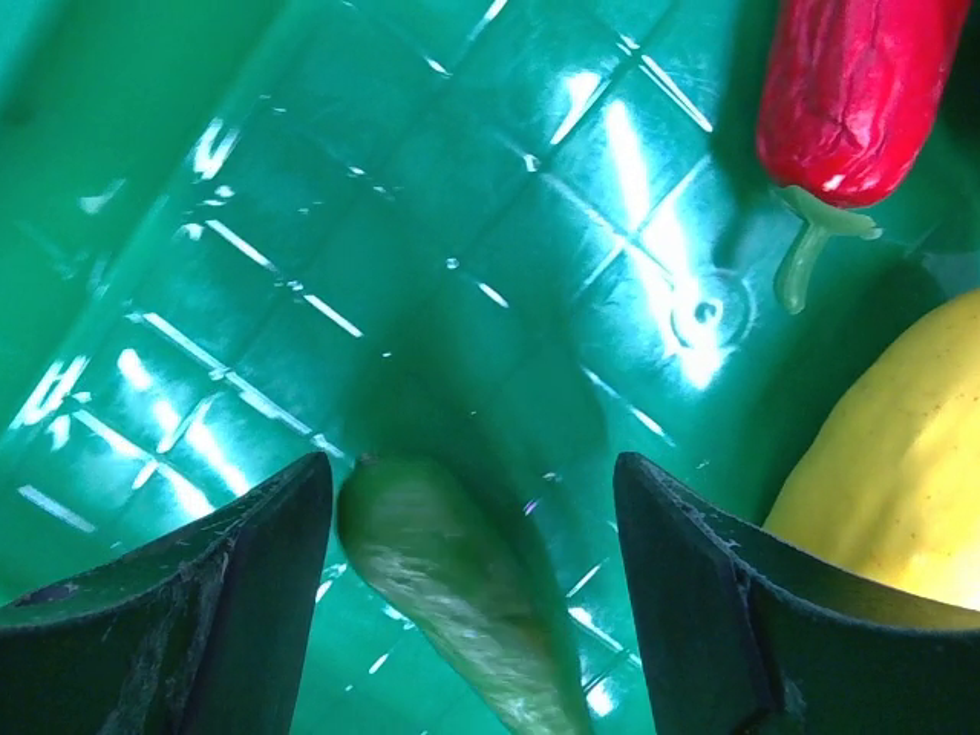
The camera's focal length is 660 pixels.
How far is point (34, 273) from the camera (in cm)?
12.6
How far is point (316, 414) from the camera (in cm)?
15.7
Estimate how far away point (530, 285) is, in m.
0.149
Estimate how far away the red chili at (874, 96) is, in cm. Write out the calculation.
True span ≈ 2.9 cm
Endpoints: (768, 69), (936, 112)
Span in the image = √((936 - 768)² + (112 - 69)²) = 173 px
Distance = focal length × true span / span in the image = 660 × 2.9 / 173 = 11.1 cm
